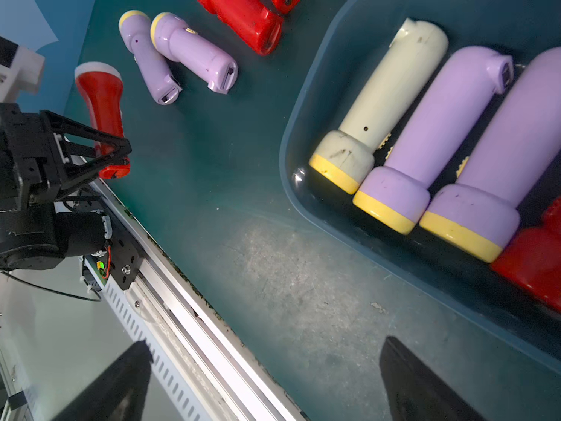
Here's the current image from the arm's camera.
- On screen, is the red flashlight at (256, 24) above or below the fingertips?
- above
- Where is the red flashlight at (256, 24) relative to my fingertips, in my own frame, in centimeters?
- 0.3cm to the left / 13.3cm up / 23.8cm forward
